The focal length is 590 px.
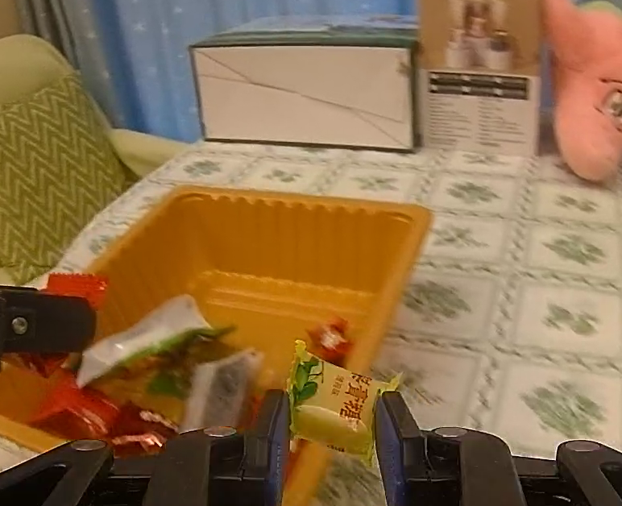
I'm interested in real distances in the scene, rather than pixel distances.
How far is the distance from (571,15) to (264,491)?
2.034ft

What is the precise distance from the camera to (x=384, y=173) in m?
0.624

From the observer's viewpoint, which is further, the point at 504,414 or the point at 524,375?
the point at 524,375

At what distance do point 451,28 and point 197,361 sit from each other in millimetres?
434

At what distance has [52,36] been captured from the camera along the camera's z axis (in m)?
1.512

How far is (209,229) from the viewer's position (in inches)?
19.26

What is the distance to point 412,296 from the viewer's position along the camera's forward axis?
0.446m

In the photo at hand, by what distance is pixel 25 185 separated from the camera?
3.877ft

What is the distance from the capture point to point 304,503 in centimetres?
23.1

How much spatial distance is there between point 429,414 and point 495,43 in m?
0.418

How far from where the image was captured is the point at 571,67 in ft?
1.933

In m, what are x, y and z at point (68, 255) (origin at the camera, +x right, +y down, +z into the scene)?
(-0.231, 0.001, 0.544)

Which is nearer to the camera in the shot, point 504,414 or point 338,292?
point 504,414

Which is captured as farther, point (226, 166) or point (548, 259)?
point (226, 166)

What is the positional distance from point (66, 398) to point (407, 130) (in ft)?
1.525

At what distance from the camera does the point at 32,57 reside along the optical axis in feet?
4.403

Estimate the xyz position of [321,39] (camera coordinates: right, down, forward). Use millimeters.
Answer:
(10, -240, 651)
